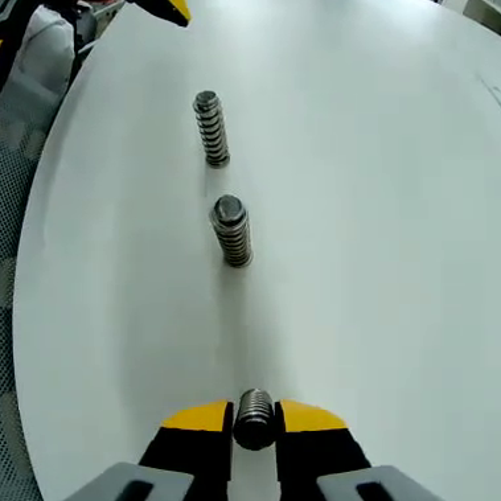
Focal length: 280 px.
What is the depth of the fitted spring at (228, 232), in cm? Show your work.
Real size ≈ 1.4 cm
Edges: (217, 236), (249, 226)
Size in pixels = √((249 − 217)² + (236 − 226)²) = 34 px
Distance = focal length × real size ÷ size in pixels = 280 × 1.4 ÷ 34 = 11.5 cm
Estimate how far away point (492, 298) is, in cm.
15.7
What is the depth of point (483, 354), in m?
0.15
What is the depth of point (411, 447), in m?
0.13
